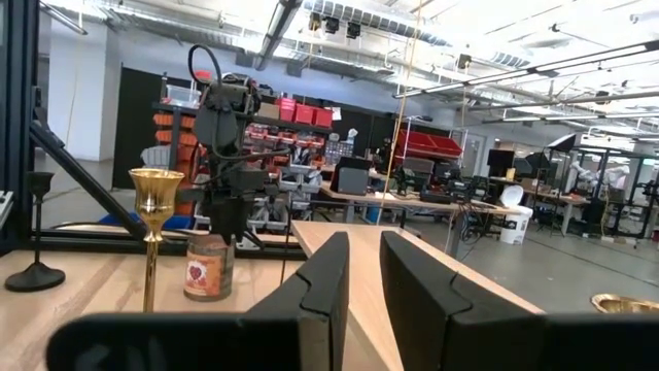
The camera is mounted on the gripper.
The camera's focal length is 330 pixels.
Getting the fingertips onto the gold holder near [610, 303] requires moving 7 cm to the right, 1 cm down and 2 cm back.
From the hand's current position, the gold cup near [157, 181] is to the left.
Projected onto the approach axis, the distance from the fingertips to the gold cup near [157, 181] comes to 10 cm.
